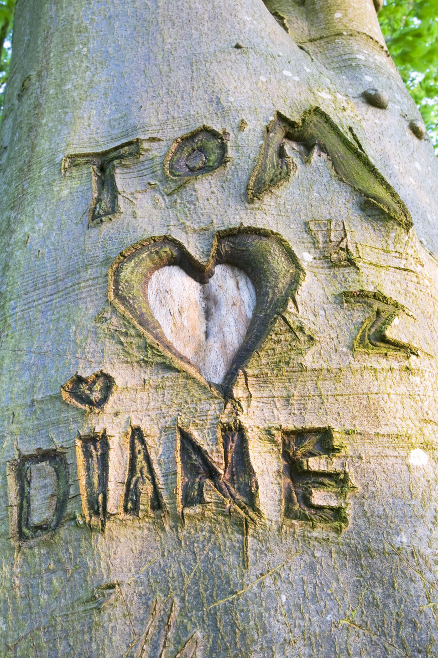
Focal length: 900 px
Query: Please tell me the depth of the pale wood inside heart seen at (203, 314) as seen from the camera.
[A] 0.789 meters [B] 1.362 meters [C] 2.351 meters [D] 0.457 meters
Result: A
Query: I'm wondering how far the pale wood inside heart seen at (203, 314) is from the carved heart seen at (205, 298).
[A] 0.034 meters [B] 0.016 meters
Result: B
Query: I'm trying to figure out if the spot at (72, 409) or the spot at (203, 110) is closer to the camera. Which?
[A] the spot at (203, 110) [B] the spot at (72, 409)
Result: B
Query: For the log: distance between the spot at (84, 260) and the spot at (201, 315)?
[A] 0.533 meters [B] 1.143 meters [C] 0.249 meters [D] 0.116 meters
Result: D
Query: 0.5 meters — is the carved heart seen at (205, 298) closer than that to the camera?
[A] No [B] Yes
Result: A
Query: Give me the range from the camera to the spot at (201, 315).
[A] 0.362 meters [B] 0.789 meters
Result: B
Query: Any idea how far the spot at (203, 110) is from the spot at (72, 409)?
[A] 0.335 meters [B] 0.180 meters
Result: A
